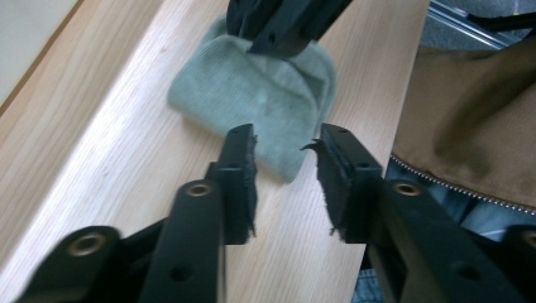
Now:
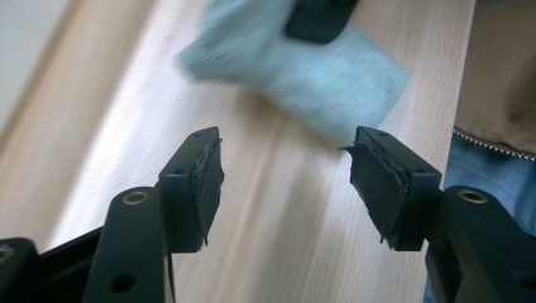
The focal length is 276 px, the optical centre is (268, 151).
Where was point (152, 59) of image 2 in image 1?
[146, 67]
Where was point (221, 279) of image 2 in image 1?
hidden
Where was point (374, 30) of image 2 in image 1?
[337, 69]
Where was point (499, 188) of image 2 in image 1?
hidden
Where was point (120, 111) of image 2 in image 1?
[111, 110]
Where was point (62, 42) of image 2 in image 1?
[61, 40]
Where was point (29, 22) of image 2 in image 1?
[37, 20]
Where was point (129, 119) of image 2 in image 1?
[119, 117]
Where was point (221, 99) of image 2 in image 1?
hidden
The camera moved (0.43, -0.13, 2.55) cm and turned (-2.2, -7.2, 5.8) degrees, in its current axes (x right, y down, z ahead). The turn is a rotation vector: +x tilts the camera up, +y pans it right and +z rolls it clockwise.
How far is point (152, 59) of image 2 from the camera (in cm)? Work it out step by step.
Same point in image 1: (146, 67)
Lens distortion: small
With the camera's turn undone = (146, 67) rotated by (2.2, 7.2, -5.8) degrees = (176, 70)
Parallax in x = 176 − 152 = 24 px
Pixels from centre = 176 − 268 = -92 px
Depth = (focal length × move right − pixels from centre × move ahead) ÷ parallax = (276 × 0.43 − (-92) × 2.55) ÷ 24 = (118.68 − (-234.6)) ÷ 24 = 353.28 ÷ 24 = 14.7 cm
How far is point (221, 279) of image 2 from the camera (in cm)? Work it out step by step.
Same point in image 1: hidden, so can't triangulate
Depth ≈ 12.7 cm
